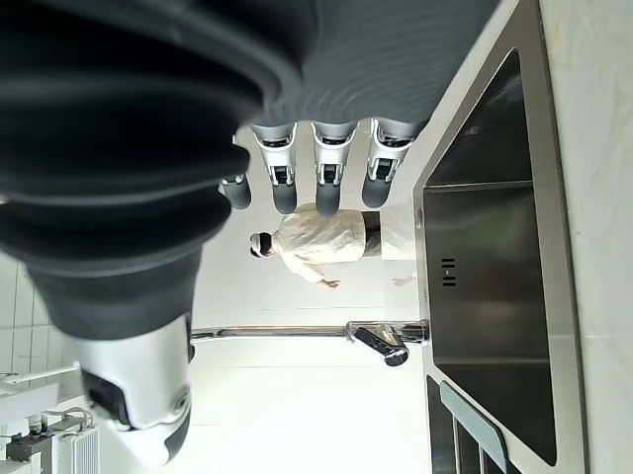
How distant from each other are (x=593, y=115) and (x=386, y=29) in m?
0.157

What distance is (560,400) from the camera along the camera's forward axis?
17.9 centimetres

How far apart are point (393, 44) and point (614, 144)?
143 millimetres

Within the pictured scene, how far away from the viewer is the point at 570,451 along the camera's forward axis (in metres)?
0.171

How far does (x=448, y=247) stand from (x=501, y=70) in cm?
27.7

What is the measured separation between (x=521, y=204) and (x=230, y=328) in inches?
19.49

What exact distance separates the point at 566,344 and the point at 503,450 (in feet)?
0.447

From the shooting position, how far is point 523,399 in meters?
0.309

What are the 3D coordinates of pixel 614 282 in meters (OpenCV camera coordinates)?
(0.144, 0.013, 0.141)

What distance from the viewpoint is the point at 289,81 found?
66 mm

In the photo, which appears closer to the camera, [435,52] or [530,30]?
[435,52]

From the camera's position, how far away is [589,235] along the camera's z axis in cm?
15.6

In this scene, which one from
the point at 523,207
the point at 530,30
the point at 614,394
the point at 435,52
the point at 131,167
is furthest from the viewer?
the point at 523,207

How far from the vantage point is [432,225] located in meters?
0.470

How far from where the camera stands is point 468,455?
438mm

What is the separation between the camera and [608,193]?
14.4cm

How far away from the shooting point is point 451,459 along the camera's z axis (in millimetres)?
495

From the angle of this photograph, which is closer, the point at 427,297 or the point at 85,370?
the point at 85,370

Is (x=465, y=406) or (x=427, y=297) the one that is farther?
(x=427, y=297)

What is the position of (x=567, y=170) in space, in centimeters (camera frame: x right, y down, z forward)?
(14.6, -4.6, 17.0)

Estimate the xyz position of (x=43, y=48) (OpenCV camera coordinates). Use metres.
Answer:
(-0.030, -0.024, 0.036)

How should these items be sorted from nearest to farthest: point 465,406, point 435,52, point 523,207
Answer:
point 435,52
point 465,406
point 523,207

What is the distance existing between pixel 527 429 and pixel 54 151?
33.1cm
